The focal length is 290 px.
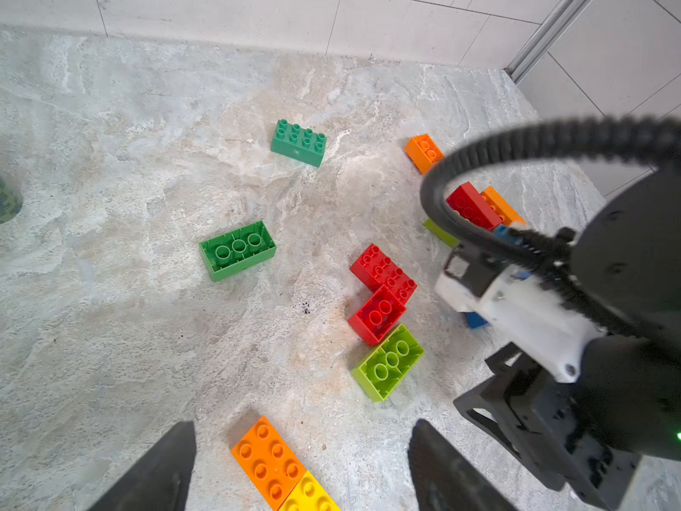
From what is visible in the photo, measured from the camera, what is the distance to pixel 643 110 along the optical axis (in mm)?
570

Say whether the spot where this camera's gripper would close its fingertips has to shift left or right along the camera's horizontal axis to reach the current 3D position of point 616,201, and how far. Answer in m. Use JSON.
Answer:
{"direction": "right", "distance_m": 0.127}

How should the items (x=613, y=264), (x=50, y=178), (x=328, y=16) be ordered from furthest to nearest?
(x=328, y=16) → (x=50, y=178) → (x=613, y=264)

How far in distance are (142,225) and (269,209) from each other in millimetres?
123

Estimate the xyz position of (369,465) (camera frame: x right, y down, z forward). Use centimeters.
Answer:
(2.2, 15.9, 22.9)

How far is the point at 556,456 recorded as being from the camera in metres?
0.168

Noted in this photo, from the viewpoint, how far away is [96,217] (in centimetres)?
23.3

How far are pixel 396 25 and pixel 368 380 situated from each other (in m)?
0.548

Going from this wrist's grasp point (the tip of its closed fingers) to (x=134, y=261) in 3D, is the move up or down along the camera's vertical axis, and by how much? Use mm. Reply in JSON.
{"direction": "up", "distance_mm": 49}

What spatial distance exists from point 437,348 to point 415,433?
0.748 feet

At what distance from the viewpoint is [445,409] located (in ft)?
0.905

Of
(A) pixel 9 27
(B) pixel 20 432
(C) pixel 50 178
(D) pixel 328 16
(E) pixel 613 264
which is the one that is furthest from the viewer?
(D) pixel 328 16

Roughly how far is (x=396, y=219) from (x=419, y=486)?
0.300 m

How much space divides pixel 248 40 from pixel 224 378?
464 mm

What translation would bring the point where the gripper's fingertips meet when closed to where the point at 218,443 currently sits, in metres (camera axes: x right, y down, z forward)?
(-0.078, 0.076, 0.104)

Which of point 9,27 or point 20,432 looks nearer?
point 20,432

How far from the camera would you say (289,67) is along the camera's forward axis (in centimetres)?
42.7

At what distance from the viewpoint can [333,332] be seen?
269mm

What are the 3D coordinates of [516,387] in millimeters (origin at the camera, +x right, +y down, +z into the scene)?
(107, 77, 190)

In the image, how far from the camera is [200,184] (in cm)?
28.7

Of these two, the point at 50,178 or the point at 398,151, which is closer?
the point at 50,178

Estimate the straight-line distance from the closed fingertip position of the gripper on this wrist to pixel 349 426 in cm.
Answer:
16.6

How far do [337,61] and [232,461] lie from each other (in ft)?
1.713

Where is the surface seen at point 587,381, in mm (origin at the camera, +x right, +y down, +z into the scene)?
(133, 65, 174)

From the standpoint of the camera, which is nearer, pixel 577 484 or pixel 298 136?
pixel 577 484

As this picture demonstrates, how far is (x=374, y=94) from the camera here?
1.544ft

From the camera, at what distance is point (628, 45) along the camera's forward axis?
576mm
